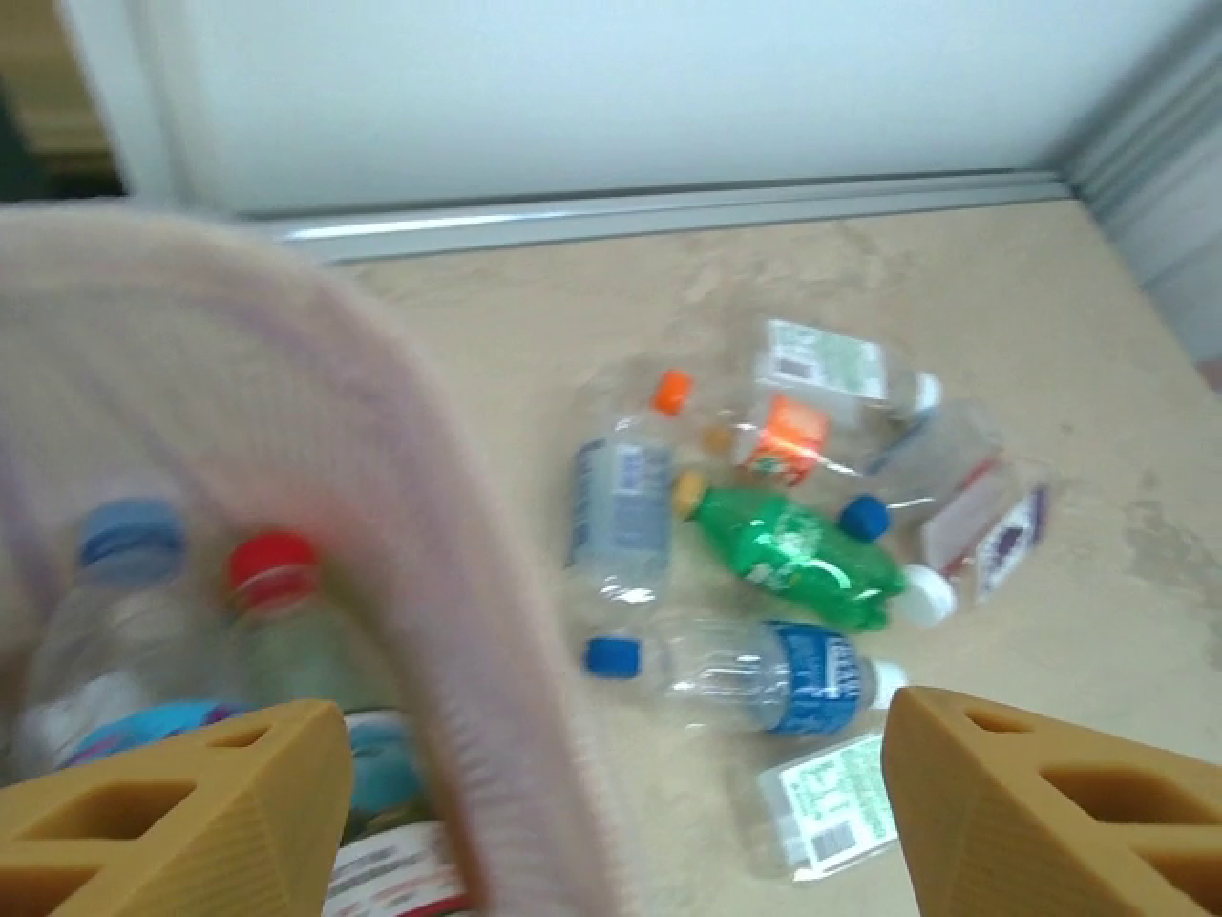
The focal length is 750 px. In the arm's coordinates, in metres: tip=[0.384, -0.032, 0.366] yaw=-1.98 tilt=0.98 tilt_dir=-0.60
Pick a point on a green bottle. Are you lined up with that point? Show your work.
Green bottle: pixel (783, 545)
Going straight down, the gripper lands at: (506, 781)
Error right in the image ~ 0.192 m
Error up in the image ~ 0.154 m
Image right, in the arm's axes = (cos(yaw), sin(yaw)) = (cos(-1.98), sin(-1.98)) = (-0.398, -0.917)
Image up, in the arm's axes = (-sin(yaw), cos(yaw)) = (0.917, -0.398)
Move = error right * image right + error up * image up = 0.192 * (-0.398, -0.917) + 0.154 * (0.917, -0.398) = (0.065, -0.237) m
Goal = tip + move = (0.384, -0.032) + (0.065, -0.237) = (0.449, -0.269) m
Distance to move = sqrt(0.065**2 + (-0.237)**2) = 0.246 m
Lined up (within 0.02 m)? 0.246 >= 0.02, so no
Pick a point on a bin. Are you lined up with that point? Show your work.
Bin: pixel (188, 363)
Going straight down, the gripper lands at: (506, 781)
Error right in the image ~ -0.088 m
Error up in the image ~ 0.096 m
Image right, in the arm's axes = (cos(yaw), sin(yaw)) = (cos(-1.98), sin(-1.98)) = (-0.398, -0.917)
Image up, in the arm's axes = (-sin(yaw), cos(yaw)) = (0.917, -0.398)
Move = error right * image right + error up * image up = -0.088 * (-0.398, -0.917) + 0.096 * (0.917, -0.398) = (0.123, 0.042) m
Goal = tip + move = (0.384, -0.032) + (0.123, 0.042) = (0.507, 0.010) m
Distance to move = sqrt(0.123**2 + 0.042**2) = 0.130 m
Lined up (within 0.02 m)? 0.130 >= 0.02, so no
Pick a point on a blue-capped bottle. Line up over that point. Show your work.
Blue-capped bottle: pixel (736, 677)
Going straight down, the gripper lands at: (506, 781)
Error right in the image ~ 0.158 m
Error up in the image ~ 0.074 m
Image right, in the arm's axes = (cos(yaw), sin(yaw)) = (cos(-1.98), sin(-1.98)) = (-0.398, -0.917)
Image up, in the arm's axes = (-sin(yaw), cos(yaw)) = (0.917, -0.398)
Move = error right * image right + error up * image up = 0.158 * (-0.398, -0.917) + 0.074 * (0.917, -0.398) = (0.005, -0.174) m
Goal = tip + move = (0.384, -0.032) + (0.005, -0.174) = (0.389, -0.206) m
Distance to move = sqrt(0.005**2 + (-0.174)**2) = 0.174 m
Lined up to begin with (within 0.02 m)? 0.174 >= 0.02, so no
